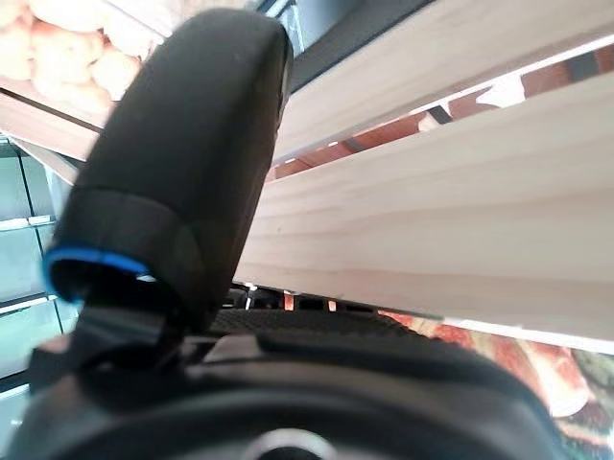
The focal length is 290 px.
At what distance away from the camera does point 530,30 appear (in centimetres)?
6.5

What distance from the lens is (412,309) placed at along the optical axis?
7.3cm

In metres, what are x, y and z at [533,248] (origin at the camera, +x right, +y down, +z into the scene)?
(0.049, 0.004, 0.057)

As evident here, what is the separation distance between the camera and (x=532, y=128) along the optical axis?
60 millimetres

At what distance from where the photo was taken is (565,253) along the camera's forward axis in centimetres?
5.3

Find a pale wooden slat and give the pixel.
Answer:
(431, 239)

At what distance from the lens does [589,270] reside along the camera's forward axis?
49 mm

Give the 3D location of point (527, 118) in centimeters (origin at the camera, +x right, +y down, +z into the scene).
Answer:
(5.2, -2.4, 6.2)

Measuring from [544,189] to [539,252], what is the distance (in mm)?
13

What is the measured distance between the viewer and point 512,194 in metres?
0.061

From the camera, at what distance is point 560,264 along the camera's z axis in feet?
0.173

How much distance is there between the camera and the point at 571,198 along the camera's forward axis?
53 millimetres
